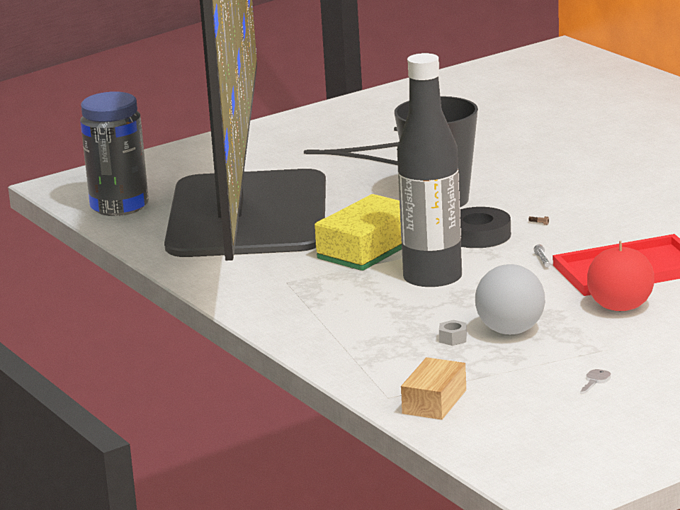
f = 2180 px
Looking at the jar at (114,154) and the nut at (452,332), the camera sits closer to the nut.
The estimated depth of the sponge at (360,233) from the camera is 222 centimetres.
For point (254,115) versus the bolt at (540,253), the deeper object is point (254,115).
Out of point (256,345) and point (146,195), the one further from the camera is point (146,195).
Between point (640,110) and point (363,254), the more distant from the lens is point (640,110).
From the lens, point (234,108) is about 220 centimetres away.
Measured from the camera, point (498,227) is 227 centimetres away.
